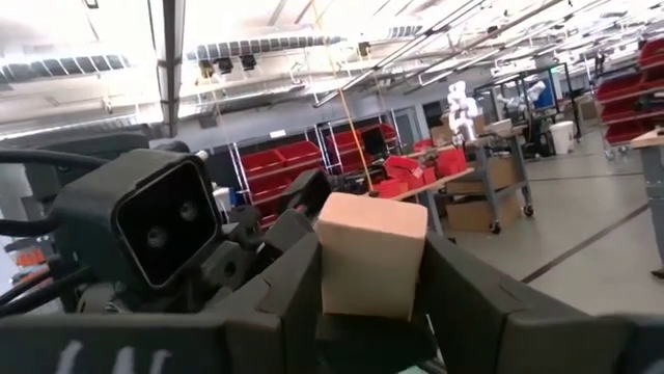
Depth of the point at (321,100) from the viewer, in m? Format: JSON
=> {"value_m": 4.89}
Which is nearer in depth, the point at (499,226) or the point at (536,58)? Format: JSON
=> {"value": "point at (499,226)"}
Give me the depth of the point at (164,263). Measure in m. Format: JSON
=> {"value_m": 0.14}
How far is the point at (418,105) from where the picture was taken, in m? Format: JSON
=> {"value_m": 5.02}
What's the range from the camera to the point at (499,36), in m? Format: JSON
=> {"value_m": 4.90}
